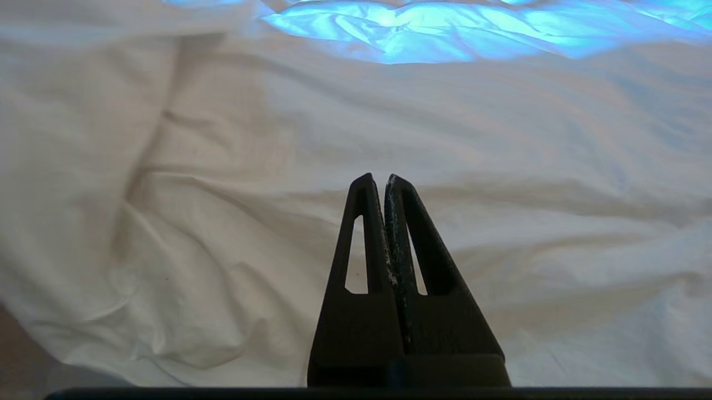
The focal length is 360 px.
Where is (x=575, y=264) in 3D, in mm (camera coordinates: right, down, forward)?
(178, 52, 289)

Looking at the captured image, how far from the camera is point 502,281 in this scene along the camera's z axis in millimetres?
292

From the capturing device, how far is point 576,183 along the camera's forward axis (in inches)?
12.74

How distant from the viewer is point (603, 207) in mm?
310

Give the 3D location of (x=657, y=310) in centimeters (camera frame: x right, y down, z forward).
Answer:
(23.2, 8.5, 27.1)

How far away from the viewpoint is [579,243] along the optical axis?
0.975ft

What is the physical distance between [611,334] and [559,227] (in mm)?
90

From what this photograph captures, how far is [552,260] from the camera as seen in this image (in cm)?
29.3

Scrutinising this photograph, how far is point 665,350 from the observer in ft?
0.860

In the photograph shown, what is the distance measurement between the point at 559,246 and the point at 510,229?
41 millimetres

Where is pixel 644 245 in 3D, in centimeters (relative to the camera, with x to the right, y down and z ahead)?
(23.7, 3.7, 29.0)

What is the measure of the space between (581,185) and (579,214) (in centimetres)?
3.0

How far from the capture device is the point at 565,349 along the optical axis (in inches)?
10.74

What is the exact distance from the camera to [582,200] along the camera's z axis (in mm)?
315

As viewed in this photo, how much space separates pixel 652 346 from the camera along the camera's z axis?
0.264 m

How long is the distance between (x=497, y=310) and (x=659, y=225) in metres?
0.157

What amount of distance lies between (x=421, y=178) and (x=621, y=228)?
17.3cm
